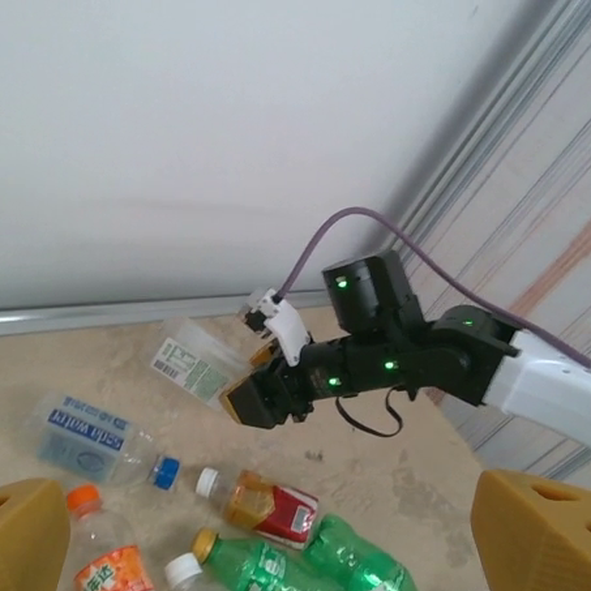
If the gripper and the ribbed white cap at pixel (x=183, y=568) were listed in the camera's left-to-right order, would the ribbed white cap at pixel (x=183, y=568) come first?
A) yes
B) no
A

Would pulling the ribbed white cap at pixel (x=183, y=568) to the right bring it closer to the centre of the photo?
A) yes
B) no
A

